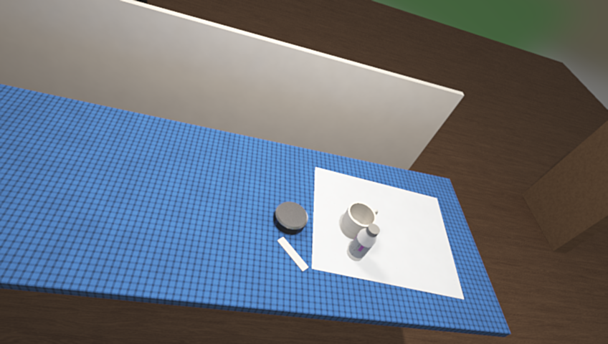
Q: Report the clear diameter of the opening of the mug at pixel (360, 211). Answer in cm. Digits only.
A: 7
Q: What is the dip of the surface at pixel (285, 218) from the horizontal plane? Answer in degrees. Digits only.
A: 1
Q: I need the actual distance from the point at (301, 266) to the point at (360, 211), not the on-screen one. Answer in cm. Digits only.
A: 23
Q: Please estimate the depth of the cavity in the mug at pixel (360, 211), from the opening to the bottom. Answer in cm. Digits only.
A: 6
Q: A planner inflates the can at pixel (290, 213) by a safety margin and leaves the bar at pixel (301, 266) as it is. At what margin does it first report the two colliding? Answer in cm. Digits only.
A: 1
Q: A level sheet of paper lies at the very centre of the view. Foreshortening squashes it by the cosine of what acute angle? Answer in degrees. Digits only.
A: 46
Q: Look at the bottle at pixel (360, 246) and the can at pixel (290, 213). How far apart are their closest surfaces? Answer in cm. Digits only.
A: 12
